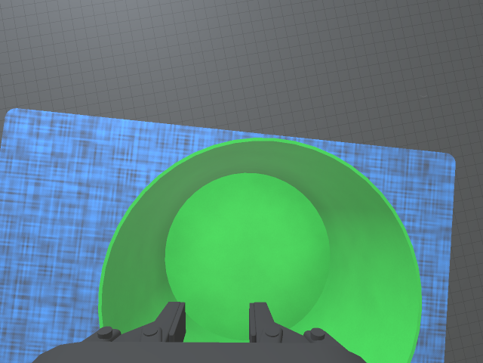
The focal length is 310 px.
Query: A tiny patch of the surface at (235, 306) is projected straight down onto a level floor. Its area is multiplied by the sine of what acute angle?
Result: 90 deg.
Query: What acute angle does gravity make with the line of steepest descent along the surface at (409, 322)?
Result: 2 deg.
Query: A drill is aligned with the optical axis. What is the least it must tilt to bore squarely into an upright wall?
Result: 86 deg.
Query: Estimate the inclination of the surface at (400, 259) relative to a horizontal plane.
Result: 88 deg.
